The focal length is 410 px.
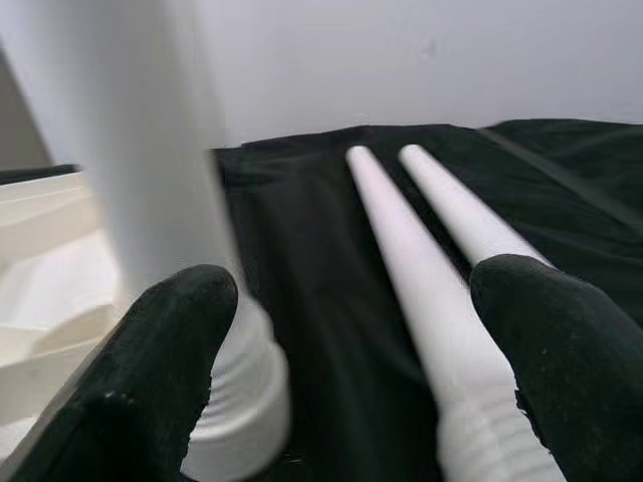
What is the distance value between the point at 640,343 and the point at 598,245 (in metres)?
0.26

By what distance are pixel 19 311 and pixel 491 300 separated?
0.944 ft

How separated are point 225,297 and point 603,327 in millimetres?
71

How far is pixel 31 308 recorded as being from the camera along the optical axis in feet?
0.85

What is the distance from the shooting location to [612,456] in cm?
6.0

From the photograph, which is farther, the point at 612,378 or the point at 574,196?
the point at 574,196

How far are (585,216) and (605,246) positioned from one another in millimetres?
41

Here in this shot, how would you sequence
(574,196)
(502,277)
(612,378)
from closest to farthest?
1. (612,378)
2. (502,277)
3. (574,196)

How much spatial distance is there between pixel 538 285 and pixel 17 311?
30.0 cm

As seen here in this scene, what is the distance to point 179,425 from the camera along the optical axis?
0.07 meters

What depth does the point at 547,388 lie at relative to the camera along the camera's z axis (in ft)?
0.24

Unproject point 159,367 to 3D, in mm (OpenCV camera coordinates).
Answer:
(-25, 21, 64)

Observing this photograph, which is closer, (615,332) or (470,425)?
(615,332)

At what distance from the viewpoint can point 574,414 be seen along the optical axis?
0.220 feet

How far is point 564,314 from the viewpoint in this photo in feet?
0.22

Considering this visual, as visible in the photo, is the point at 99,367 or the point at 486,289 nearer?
the point at 99,367

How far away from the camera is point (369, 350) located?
0.627 ft

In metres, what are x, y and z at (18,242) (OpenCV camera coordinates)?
(-0.235, 0.007, 0.315)

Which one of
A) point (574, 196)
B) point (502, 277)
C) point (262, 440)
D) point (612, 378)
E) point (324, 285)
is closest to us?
point (612, 378)

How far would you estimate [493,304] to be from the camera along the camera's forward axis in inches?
3.50

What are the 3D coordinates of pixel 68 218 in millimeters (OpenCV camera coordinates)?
(-204, -13, 328)

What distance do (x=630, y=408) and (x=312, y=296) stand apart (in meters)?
0.19

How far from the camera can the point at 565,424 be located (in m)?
0.07
